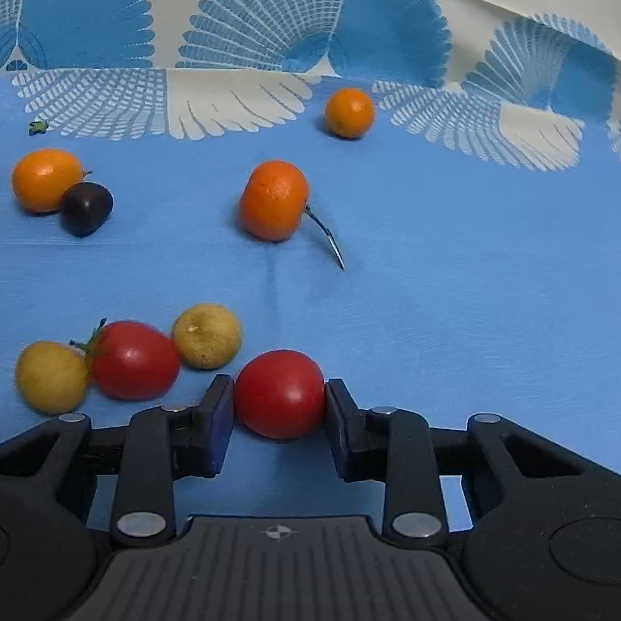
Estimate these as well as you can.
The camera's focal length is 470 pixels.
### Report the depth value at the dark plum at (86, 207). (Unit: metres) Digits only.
0.212

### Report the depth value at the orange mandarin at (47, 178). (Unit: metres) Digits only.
0.218

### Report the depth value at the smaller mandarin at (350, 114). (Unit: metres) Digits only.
0.318

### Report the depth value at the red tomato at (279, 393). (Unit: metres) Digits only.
0.131

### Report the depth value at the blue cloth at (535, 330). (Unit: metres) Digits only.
0.205

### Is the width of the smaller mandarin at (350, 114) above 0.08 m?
No.

